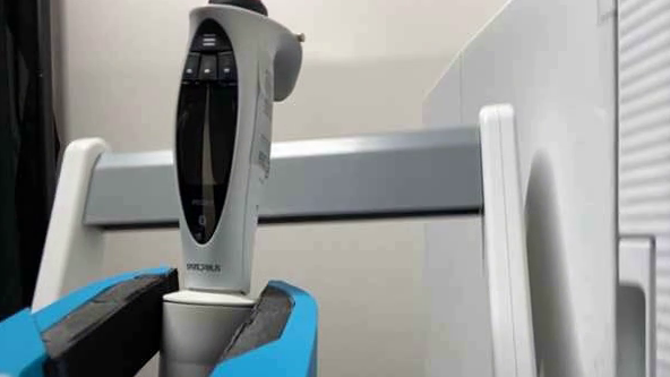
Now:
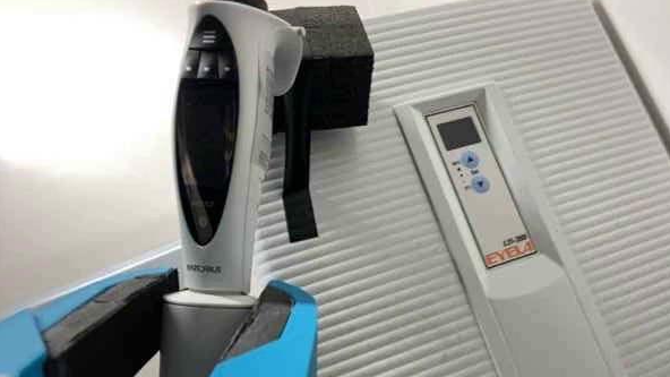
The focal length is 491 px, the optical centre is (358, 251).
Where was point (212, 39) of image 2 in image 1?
moved
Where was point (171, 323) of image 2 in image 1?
moved
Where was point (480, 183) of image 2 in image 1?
out of view
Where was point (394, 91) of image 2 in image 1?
out of view
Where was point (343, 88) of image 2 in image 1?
out of view
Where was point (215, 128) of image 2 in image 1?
moved
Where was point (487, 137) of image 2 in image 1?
out of view
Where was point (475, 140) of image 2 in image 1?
out of view
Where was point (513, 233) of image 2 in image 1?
out of view
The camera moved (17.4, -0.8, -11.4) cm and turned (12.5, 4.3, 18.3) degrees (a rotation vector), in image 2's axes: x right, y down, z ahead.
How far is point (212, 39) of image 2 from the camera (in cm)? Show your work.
Same point in image 1: it moved, so can't triangulate
Depth ≈ 12.0 cm
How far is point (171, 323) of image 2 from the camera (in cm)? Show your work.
Same point in image 1: it moved, so can't triangulate
Depth ≈ 12.3 cm
